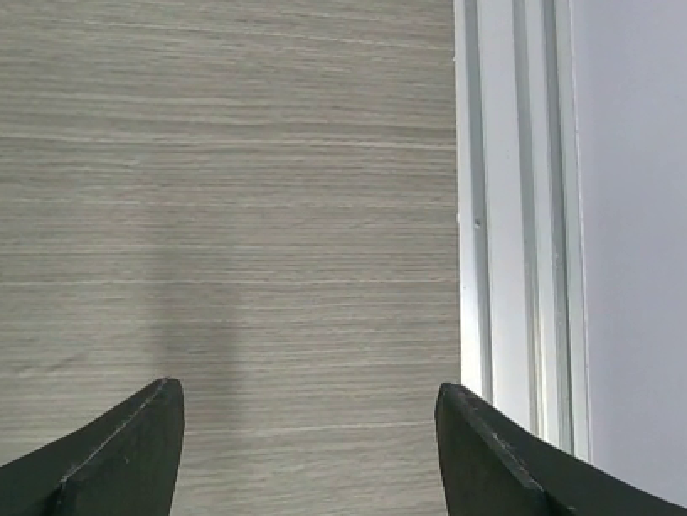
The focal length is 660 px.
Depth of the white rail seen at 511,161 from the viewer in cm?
37.3
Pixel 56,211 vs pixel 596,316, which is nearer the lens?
pixel 56,211
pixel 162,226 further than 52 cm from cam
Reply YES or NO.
NO
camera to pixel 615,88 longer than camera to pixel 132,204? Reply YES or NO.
YES
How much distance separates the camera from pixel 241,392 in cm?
30.1
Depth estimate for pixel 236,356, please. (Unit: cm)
30.2
